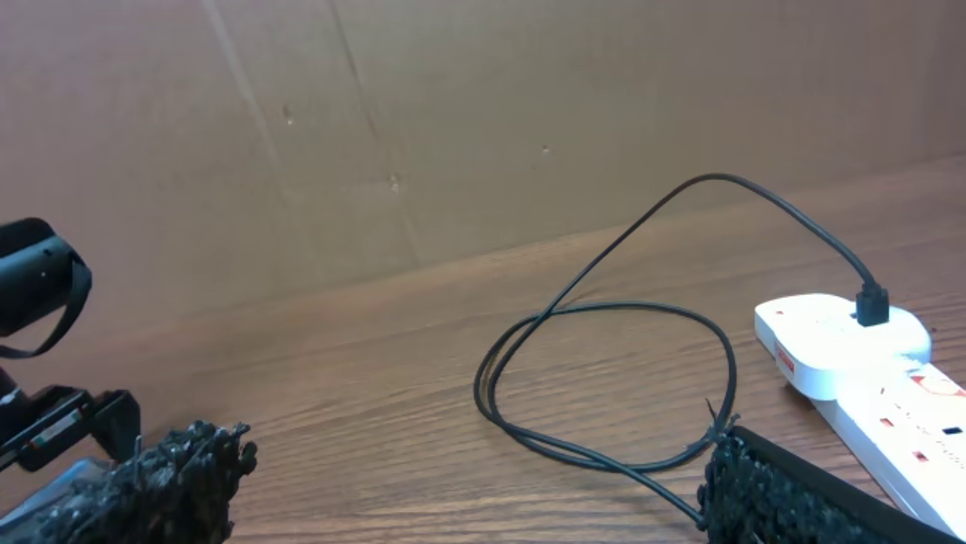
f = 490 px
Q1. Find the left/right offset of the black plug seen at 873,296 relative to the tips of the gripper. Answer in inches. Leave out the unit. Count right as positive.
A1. 8

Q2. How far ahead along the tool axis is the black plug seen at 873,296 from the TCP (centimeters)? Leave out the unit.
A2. 16

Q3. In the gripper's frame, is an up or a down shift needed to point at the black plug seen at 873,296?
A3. down

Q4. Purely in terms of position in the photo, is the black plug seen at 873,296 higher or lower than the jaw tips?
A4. higher

